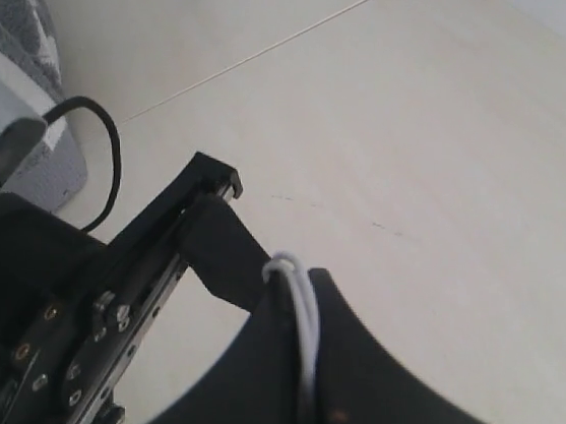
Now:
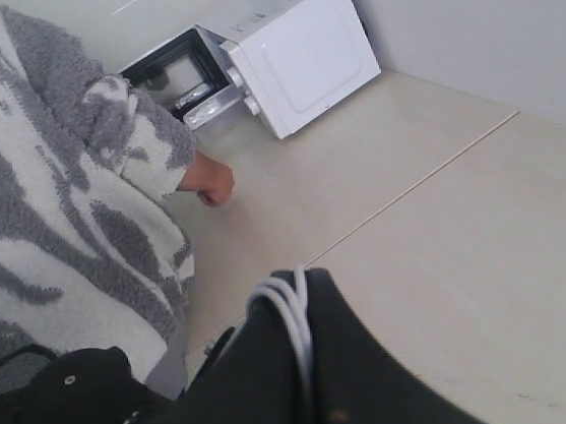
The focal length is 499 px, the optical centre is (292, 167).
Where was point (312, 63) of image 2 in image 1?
out of view
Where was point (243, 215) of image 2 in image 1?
[134, 20]
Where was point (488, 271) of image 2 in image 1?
[374, 114]
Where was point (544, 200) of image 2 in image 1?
[442, 55]
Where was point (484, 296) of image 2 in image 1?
[365, 135]
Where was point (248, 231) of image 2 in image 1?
[138, 39]
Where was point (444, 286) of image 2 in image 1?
[331, 121]
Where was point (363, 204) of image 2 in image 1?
[267, 31]
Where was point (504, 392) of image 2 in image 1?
[363, 218]
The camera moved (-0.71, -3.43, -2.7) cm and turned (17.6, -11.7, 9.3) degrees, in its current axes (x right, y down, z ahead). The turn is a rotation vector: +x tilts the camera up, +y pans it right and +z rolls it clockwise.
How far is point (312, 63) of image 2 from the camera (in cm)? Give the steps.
Match in image 1: out of view, so can't triangulate
Depth: about 114.4 cm
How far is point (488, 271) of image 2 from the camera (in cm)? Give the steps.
Match in image 1: (374, 114)
Lens distortion: small
With the camera's turn undone = (374, 114) rotated by (-17.6, 11.7, -9.3) degrees = (488, 248)
Disparity in y = 248 - 271 = -23 px
Pixels from centre = 248 - 167 = 81 px
Depth = (focal length * move down - pixels from centre * move ahead) / disparity = (499 * (-3.43) - 81 * (-2.7)) / (-23) = (-1711.57 - (-218.7)) / (-23) = -1492.87 / (-23) = 64.9 cm
